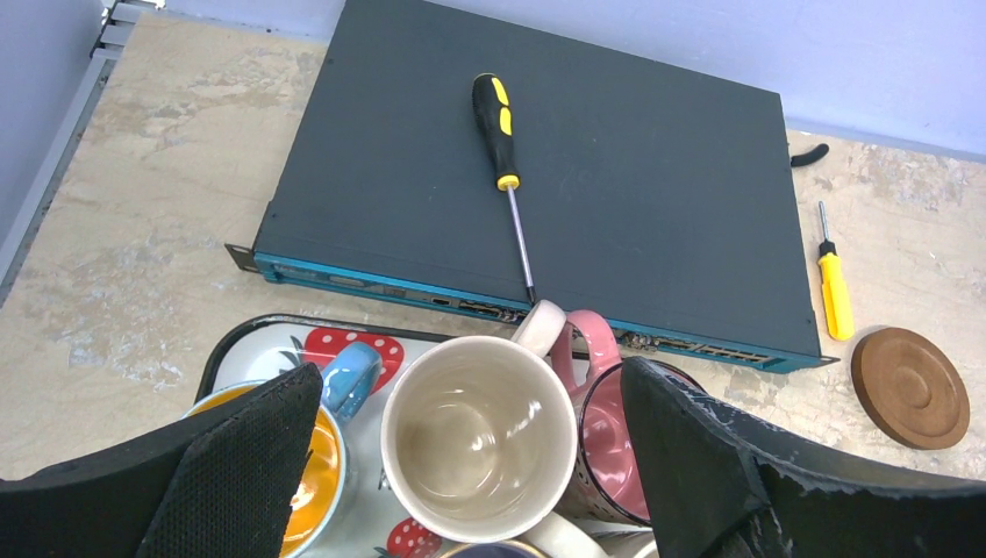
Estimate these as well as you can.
Query: Say left or right: where is the gripper relative to the blue-handled cup at (350, 374) in the picture?
Result: Right.
Query: Tell me: right or left, which way does the orange-inside cup at (313, 500) have to move to be centred across the width of the photo?
Result: Right.
Query: Image-space vertical direction needed to move the blue-handled cup at (350, 374) onto the orange-inside cup at (313, 500): up or down?
Result: Down.
